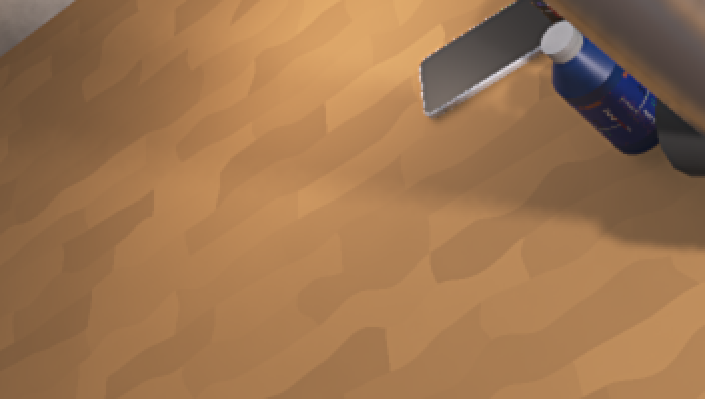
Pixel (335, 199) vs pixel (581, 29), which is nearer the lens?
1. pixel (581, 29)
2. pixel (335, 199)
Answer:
1
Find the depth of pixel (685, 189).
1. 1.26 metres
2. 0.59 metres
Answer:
1
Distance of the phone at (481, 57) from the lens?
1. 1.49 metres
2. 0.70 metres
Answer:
1
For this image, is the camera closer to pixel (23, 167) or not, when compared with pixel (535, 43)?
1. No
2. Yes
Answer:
1
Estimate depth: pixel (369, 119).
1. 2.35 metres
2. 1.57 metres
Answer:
2
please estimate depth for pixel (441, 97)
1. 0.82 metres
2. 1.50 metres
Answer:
2
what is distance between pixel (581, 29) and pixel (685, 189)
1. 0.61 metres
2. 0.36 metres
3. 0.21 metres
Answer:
2
